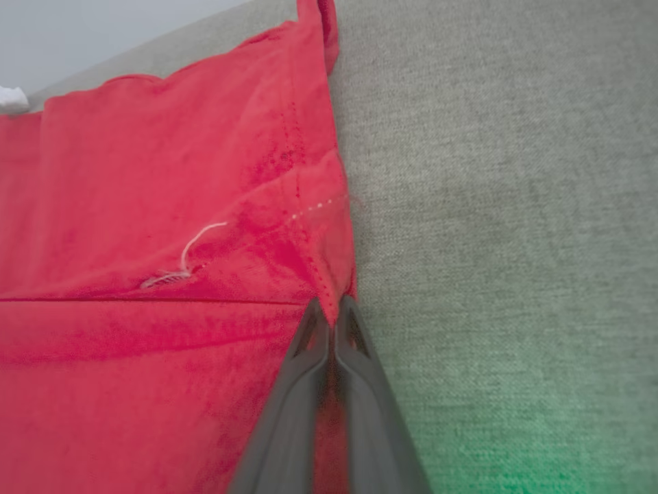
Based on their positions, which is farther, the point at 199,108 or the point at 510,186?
the point at 199,108

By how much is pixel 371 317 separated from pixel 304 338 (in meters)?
0.029

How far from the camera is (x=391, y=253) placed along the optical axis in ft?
0.366

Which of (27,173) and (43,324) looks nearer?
(43,324)

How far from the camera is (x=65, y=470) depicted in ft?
0.342

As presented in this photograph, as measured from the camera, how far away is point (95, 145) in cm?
16.6

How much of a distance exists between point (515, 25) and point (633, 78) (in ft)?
0.171

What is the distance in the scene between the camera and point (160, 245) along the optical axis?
0.127 m

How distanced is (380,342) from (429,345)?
0.046 ft

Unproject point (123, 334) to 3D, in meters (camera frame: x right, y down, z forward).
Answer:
(-0.070, 0.030, 0.114)

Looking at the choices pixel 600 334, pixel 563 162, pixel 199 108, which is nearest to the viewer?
pixel 600 334

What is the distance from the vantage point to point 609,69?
11.8cm

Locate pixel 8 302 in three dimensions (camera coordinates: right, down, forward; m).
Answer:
(-0.130, 0.022, 0.132)

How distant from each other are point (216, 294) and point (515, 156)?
10.8 cm

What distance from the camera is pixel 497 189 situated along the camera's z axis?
0.109 meters

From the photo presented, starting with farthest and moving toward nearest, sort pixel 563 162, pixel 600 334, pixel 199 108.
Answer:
1. pixel 199 108
2. pixel 563 162
3. pixel 600 334

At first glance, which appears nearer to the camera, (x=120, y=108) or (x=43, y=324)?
(x=43, y=324)

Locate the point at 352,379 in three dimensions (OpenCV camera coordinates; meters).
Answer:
(0.005, 0.027, 0.069)

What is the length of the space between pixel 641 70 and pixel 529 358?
11.1 cm

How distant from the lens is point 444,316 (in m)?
0.099

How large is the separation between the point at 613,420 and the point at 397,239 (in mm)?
71

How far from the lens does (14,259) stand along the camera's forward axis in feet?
0.497

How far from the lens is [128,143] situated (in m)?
0.160
